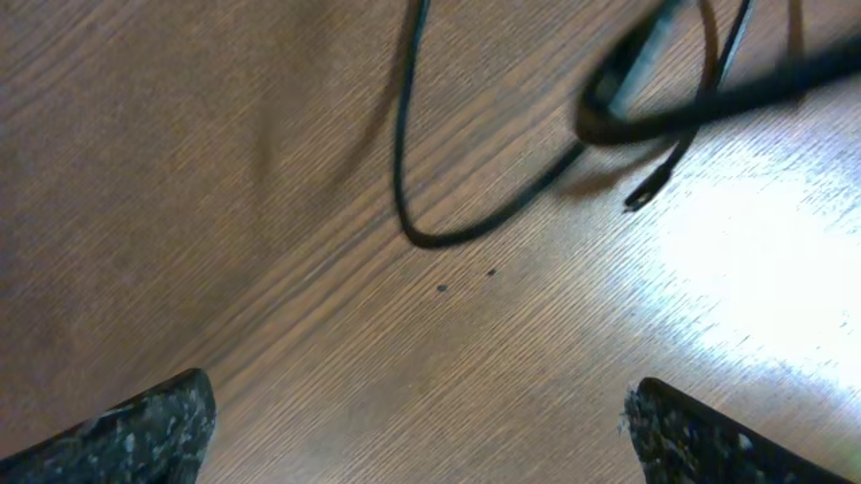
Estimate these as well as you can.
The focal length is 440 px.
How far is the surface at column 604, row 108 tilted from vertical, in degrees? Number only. 90
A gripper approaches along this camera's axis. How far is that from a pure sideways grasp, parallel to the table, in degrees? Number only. 85
